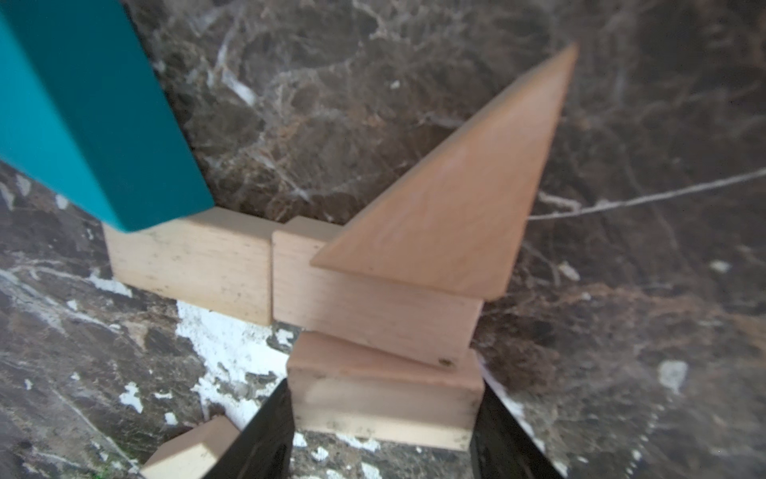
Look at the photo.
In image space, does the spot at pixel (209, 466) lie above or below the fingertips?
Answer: below
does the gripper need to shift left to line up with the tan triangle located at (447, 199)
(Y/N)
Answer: N
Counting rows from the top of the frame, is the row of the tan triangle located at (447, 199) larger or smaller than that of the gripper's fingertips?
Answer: smaller
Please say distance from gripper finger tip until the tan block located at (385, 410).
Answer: 1.2 cm
